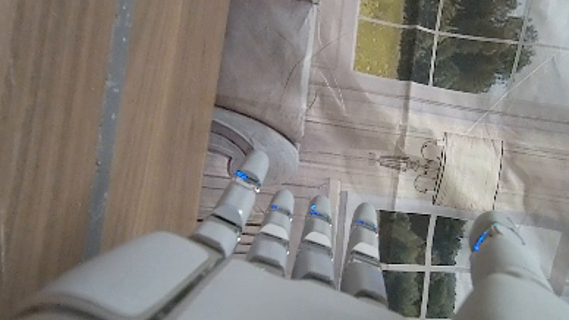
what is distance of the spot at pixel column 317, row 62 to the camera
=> ~50.3 centimeters.
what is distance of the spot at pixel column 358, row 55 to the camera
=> ~50.1 centimeters.
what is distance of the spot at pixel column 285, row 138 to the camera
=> ~50.3 centimeters.
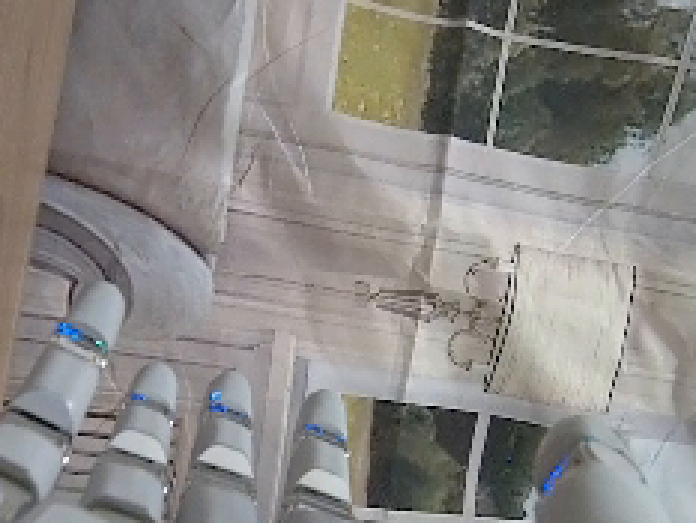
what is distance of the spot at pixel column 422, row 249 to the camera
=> ~52.6 centimeters.
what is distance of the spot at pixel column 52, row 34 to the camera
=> ~41.0 centimeters.
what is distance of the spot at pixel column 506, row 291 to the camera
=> ~53.9 centimeters.
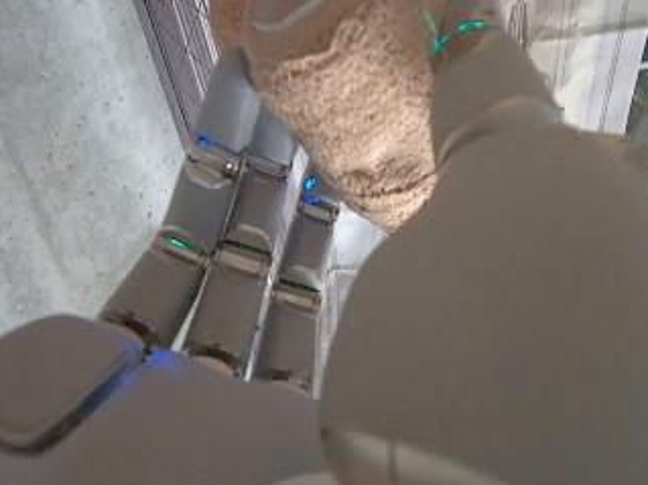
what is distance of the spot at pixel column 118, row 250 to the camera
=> ~67.6 centimeters.
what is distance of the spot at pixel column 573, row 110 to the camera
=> ~50.9 centimeters.
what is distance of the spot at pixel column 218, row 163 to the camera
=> ~12.2 centimeters.
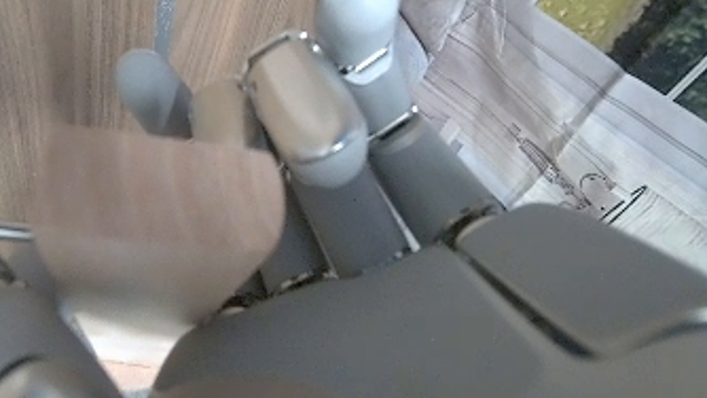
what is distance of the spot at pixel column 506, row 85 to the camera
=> ~52.1 centimeters.
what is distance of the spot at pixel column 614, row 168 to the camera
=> ~47.8 centimeters.
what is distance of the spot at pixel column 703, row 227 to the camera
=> ~45.6 centimeters.
